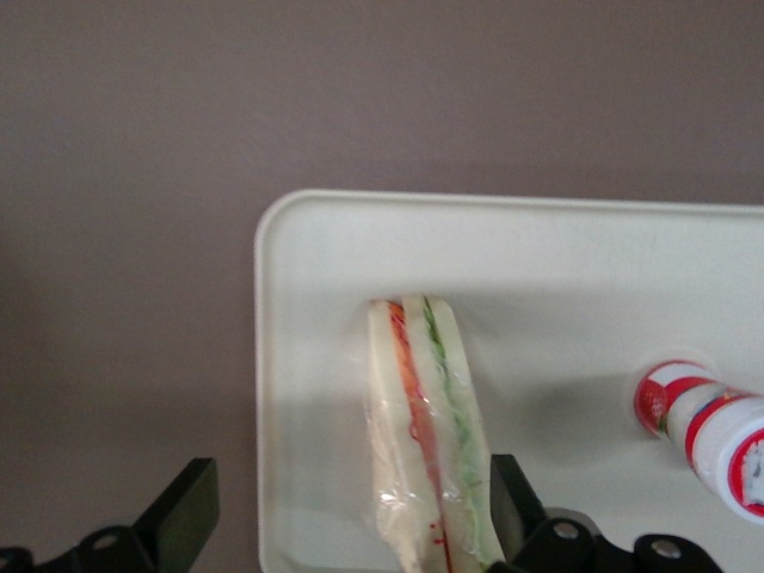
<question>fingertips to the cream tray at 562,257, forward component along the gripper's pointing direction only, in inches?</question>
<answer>About 4.6 in.</answer>
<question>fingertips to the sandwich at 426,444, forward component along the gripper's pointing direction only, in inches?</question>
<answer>About 1.8 in.</answer>
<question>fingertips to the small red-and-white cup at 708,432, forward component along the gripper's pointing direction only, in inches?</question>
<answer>About 1.8 in.</answer>
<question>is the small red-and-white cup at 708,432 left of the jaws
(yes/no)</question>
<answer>No.</answer>
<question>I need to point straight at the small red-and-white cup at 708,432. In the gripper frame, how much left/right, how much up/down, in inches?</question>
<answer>Right 6.4 in; down 0.8 in.</answer>
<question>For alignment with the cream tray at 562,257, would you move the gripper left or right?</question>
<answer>Right.</answer>
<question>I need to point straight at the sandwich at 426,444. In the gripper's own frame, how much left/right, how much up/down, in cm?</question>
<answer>Right 3.1 cm; down 2.5 cm.</answer>
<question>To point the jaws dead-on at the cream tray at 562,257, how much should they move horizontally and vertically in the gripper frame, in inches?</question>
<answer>Right 4.6 in; up 2.2 in.</answer>
